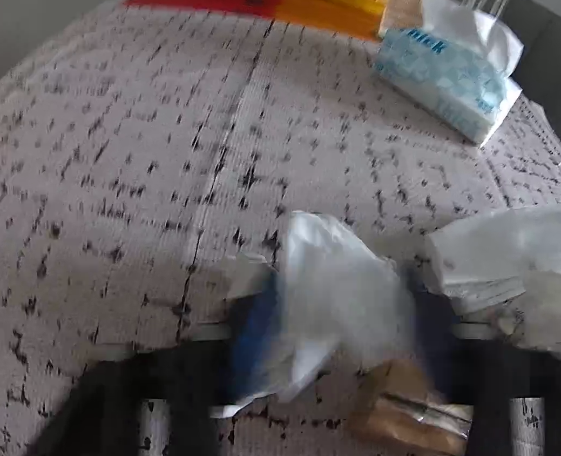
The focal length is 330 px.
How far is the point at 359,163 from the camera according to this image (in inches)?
8.83

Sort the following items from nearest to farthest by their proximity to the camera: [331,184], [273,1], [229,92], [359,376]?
[359,376]
[331,184]
[229,92]
[273,1]

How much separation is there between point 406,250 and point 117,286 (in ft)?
0.521

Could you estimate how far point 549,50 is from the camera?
52.9 centimetres

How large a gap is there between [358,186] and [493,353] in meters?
0.154

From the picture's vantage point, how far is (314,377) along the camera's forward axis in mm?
136

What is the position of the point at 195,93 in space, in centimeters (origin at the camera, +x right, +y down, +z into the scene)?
(-7.2, -10.5, 24.6)

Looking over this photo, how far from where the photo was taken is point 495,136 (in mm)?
289

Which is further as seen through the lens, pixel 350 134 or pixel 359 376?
pixel 350 134

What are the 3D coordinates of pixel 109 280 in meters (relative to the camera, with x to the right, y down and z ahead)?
(-0.085, 0.028, 0.148)

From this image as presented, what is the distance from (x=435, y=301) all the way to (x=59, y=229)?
0.186 meters

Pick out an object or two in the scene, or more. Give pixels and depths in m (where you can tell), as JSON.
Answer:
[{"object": "crumpled white tissue", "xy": [339, 294]}, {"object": "patterned desk", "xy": [123, 165], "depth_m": 0.191}, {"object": "small brown wrapper", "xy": [406, 402], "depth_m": 0.106}]

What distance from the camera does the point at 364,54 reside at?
0.347m

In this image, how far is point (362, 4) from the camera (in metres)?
0.463

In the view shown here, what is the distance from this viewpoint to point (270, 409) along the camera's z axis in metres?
0.126

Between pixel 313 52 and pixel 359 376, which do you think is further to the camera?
pixel 313 52

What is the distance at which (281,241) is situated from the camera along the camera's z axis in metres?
0.177

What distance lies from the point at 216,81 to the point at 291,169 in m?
0.118
